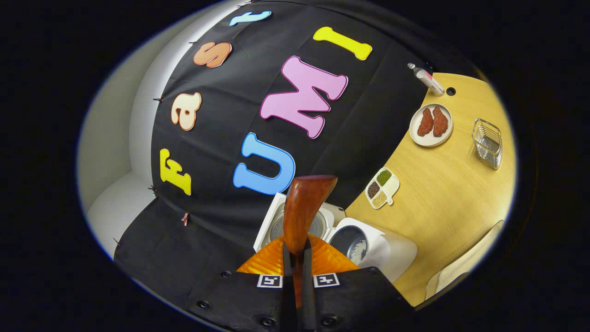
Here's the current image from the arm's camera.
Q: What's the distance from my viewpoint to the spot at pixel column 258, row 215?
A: 0.789 m
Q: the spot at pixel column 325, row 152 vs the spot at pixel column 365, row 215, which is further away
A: the spot at pixel column 325, row 152
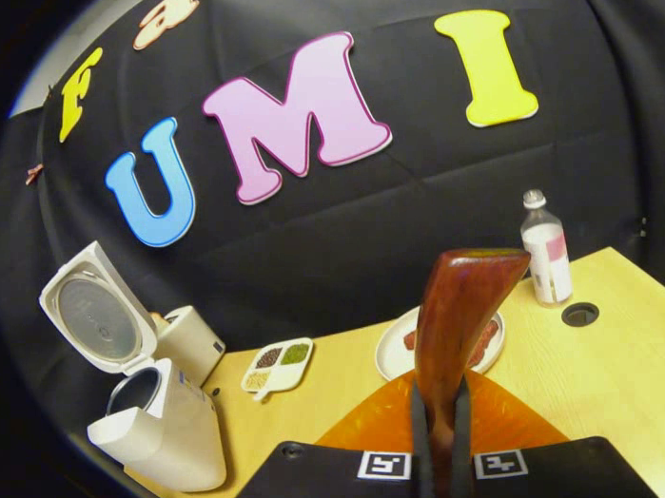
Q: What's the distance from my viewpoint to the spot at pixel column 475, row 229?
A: 0.585 m
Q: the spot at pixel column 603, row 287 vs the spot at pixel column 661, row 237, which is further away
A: the spot at pixel column 661, row 237
